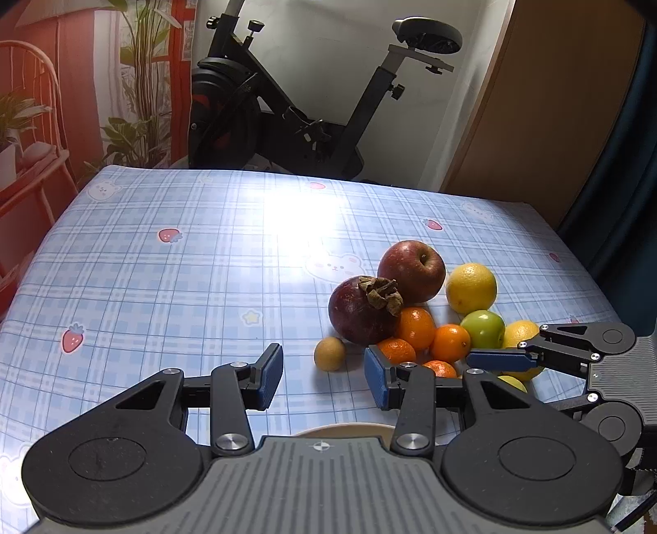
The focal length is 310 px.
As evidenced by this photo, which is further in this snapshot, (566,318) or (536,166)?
(536,166)

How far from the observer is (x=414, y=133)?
3.726ft

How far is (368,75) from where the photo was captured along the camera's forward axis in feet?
3.385

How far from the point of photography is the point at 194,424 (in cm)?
19.0

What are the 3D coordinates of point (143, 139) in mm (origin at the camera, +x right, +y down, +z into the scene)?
(-556, -427, 754)

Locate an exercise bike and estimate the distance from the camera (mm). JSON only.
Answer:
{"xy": [282, 140], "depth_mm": 1019}

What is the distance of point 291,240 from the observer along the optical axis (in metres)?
0.344

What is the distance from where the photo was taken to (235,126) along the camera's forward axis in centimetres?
101.0

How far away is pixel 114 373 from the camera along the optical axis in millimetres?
198

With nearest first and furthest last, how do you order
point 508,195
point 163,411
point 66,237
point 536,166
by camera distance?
1. point 163,411
2. point 66,237
3. point 536,166
4. point 508,195

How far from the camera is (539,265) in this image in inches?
16.56

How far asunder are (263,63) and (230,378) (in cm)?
138.3

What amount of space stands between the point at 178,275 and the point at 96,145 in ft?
2.178

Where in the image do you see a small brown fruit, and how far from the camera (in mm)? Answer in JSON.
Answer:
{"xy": [329, 353], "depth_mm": 229}

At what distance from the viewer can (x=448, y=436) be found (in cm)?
21.4

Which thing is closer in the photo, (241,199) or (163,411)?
(163,411)

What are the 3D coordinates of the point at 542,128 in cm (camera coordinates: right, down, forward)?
(46.9, -32.1, 47.5)

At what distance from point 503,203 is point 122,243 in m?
0.685

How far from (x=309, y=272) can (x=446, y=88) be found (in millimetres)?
1096
